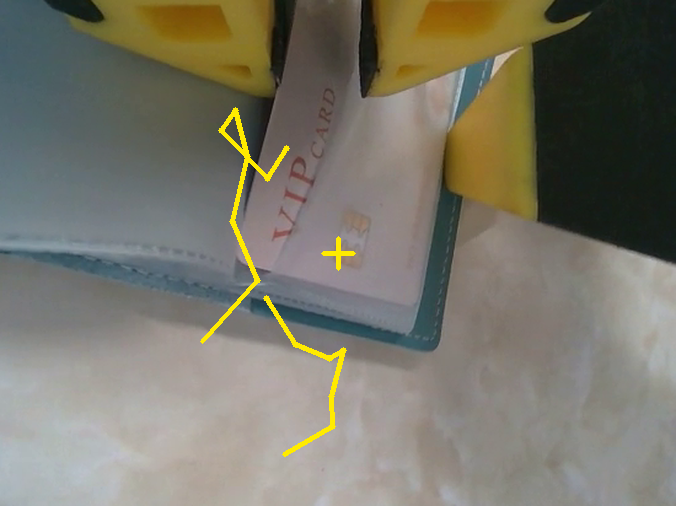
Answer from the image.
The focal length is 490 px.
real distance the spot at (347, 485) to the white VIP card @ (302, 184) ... 82 millimetres
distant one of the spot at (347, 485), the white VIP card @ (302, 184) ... the spot at (347, 485)
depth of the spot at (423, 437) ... 145 millimetres
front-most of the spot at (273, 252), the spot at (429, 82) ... the spot at (273, 252)
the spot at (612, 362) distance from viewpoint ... 202 millimetres
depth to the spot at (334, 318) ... 123 millimetres
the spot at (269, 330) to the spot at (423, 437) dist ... 63 millimetres
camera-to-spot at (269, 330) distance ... 114 millimetres
